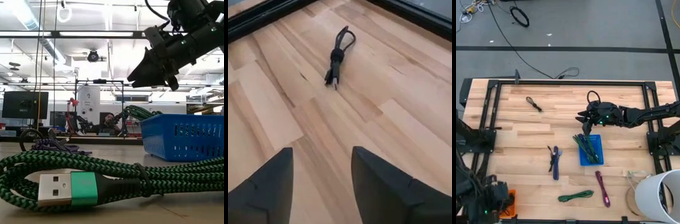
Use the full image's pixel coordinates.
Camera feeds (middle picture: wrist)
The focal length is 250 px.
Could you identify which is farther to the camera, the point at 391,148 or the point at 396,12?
the point at 396,12

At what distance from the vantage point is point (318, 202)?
0.254 meters

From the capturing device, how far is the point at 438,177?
25.9 cm

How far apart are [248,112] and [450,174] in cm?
26.4

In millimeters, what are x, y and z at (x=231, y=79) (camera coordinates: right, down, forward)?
(-187, -55, 409)

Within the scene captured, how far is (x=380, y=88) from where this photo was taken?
34.9cm

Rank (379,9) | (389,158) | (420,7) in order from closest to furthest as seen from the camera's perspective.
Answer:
(389,158), (420,7), (379,9)

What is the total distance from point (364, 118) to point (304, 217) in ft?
0.452

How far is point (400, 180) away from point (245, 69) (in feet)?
1.324

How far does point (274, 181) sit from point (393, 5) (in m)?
0.456

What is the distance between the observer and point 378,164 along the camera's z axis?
8.9 centimetres

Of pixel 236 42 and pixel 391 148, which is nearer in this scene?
pixel 391 148

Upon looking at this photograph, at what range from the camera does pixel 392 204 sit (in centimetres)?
7.3

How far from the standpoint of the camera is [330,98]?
348mm

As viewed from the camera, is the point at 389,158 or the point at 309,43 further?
the point at 309,43

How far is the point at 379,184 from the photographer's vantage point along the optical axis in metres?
0.079

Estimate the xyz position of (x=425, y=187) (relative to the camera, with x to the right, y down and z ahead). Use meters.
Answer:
(0.024, 0.021, 0.074)

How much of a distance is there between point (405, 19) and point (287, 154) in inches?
16.42

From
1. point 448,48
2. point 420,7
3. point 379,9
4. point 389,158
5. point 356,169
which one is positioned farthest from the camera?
point 379,9

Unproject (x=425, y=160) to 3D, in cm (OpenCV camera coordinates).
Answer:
(8.6, 5.0, 27.3)

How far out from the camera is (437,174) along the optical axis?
10.31 inches

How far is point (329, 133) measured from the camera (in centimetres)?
30.9

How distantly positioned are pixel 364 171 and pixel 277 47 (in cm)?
40.7
